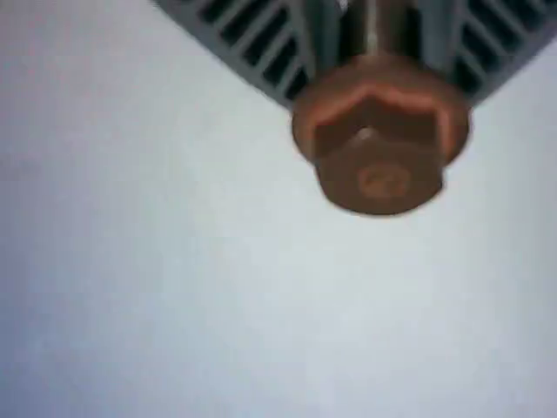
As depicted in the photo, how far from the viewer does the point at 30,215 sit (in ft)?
0.827

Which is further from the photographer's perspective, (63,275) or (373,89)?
(63,275)

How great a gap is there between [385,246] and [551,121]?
108 mm

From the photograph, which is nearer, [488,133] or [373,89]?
[373,89]

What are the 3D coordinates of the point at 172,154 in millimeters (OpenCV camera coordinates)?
(-56, -29, 231)

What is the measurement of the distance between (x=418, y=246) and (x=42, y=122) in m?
0.232

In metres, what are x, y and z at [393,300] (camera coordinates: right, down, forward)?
(0.078, 0.060, 0.247)

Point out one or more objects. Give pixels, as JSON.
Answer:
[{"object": "copper bolt", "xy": [379, 148]}]

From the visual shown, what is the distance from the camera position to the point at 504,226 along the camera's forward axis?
0.226 m

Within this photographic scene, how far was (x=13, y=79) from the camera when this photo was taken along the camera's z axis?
0.741 feet

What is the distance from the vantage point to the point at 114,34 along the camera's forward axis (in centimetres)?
21.3

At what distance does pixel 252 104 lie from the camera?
217mm

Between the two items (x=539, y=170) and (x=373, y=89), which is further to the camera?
(x=539, y=170)

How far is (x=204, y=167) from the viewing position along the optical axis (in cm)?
23.2

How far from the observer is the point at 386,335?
0.255 meters

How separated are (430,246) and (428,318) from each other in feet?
0.160

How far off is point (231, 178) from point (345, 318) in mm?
116

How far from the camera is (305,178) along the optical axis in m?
0.227
